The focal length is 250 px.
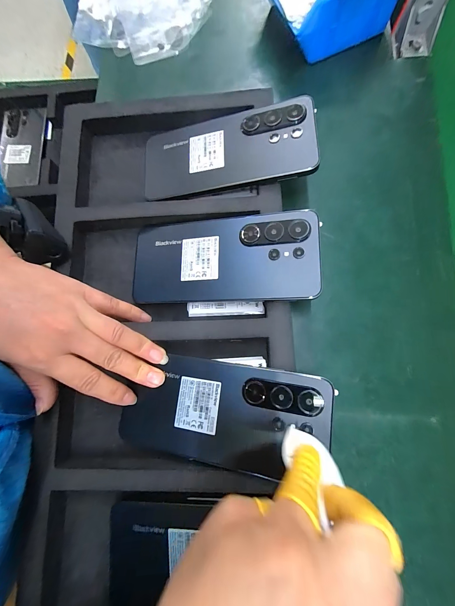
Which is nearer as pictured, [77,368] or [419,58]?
[77,368]

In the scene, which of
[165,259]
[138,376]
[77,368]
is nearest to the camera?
[77,368]

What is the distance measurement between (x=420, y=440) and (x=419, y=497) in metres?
0.047

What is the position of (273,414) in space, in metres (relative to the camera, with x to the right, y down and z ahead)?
(0.035, 0.084, 0.192)

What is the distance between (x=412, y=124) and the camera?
0.917 ft

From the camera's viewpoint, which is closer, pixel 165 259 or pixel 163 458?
pixel 163 458

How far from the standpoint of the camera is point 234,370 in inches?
8.12

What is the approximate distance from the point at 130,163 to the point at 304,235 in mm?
206

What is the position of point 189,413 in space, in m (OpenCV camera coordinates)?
(-0.031, 0.090, 0.208)

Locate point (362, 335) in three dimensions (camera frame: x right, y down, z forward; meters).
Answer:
(0.125, 0.030, 0.235)

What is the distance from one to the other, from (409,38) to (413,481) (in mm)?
468

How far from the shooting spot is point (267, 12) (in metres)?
0.326

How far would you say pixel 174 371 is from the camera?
0.219 metres

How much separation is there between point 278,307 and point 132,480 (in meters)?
0.180

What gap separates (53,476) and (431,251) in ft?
1.270

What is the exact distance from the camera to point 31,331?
172 mm

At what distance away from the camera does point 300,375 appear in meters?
0.194

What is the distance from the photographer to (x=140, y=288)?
0.241m

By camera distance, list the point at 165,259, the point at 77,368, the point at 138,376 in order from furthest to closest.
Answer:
the point at 165,259
the point at 138,376
the point at 77,368

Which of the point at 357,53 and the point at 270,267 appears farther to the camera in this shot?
the point at 357,53

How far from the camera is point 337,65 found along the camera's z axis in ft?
0.992

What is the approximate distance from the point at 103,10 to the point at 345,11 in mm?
305

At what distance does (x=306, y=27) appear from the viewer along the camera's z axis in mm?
257
